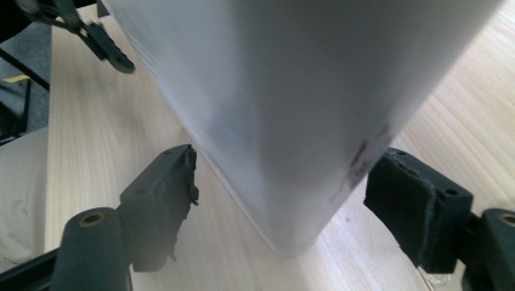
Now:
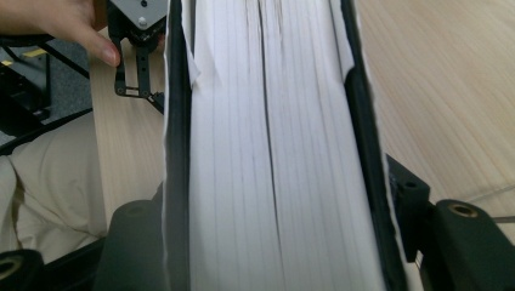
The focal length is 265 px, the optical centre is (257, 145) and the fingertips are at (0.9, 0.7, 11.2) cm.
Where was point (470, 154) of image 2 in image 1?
[482, 163]
